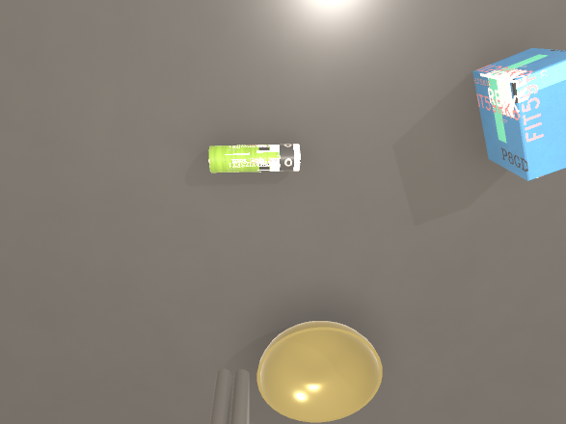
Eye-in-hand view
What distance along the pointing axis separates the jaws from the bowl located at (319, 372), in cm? 24.5 centimeters
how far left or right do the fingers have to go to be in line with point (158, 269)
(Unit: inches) left 3.6 inches
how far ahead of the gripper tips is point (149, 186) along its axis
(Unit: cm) 25.8 centimeters
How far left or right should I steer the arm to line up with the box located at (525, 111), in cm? right 17.3 centimeters
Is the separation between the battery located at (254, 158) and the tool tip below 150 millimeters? no
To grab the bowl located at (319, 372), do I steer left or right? right
